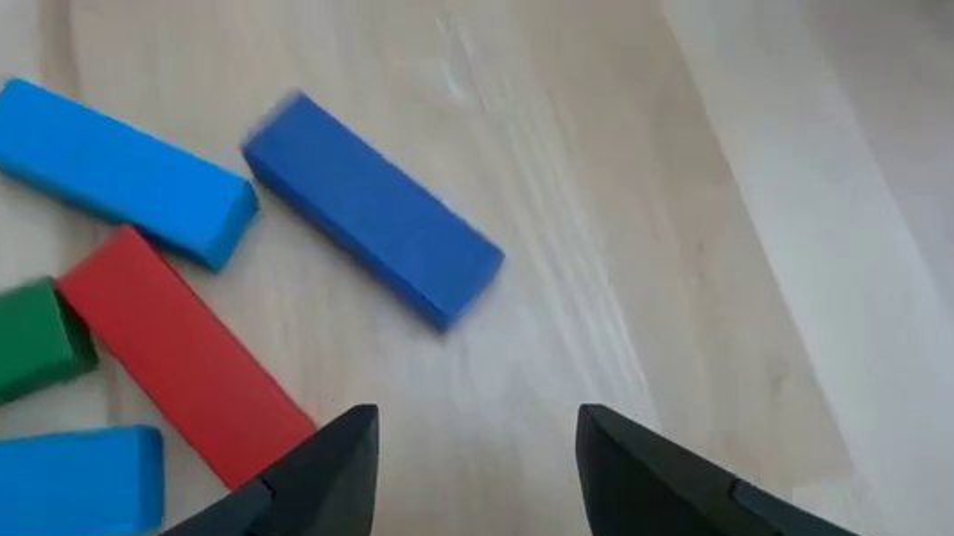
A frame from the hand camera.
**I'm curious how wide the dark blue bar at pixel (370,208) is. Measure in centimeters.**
approx. 2.7 centimetres

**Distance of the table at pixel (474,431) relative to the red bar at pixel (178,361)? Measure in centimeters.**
approx. 7.7 centimetres

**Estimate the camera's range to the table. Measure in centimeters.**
approx. 15.4 centimetres

